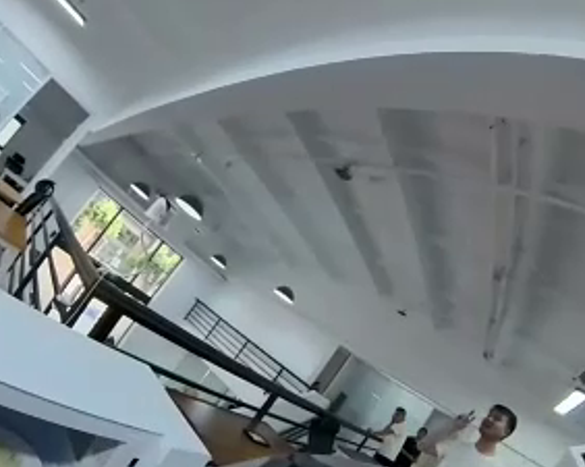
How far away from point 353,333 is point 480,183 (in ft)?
13.28

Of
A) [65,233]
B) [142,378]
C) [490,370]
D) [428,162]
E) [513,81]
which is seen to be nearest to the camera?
[142,378]

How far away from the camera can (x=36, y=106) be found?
3.78 meters

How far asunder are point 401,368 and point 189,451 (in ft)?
19.62

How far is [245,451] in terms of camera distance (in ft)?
4.06

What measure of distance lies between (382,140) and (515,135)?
4.187 ft

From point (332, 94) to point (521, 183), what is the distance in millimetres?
1918

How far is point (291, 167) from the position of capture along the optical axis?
13.813ft

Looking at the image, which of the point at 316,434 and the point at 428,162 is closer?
the point at 316,434

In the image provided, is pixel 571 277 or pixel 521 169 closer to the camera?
pixel 521 169

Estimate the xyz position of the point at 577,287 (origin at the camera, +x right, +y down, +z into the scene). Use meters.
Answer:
(2.825, 0.396, 2.474)

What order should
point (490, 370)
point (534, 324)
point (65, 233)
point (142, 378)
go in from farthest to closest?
point (490, 370) > point (534, 324) > point (65, 233) > point (142, 378)

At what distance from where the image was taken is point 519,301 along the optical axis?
3.27 m

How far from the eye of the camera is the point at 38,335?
37.0cm

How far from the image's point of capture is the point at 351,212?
13.791 ft

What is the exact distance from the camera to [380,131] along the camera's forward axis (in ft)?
9.81

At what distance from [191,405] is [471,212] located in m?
2.98

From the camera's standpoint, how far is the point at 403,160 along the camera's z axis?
310.4 cm

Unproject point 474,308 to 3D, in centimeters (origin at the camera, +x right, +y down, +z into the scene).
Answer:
(257.6, 97.1, 400.4)

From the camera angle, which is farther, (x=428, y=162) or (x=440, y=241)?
(x=440, y=241)

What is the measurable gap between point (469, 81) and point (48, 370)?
1.16 metres

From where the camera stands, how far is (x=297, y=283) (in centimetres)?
638.0

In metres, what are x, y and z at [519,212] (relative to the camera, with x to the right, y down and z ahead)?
(2.022, -0.259, 2.517)
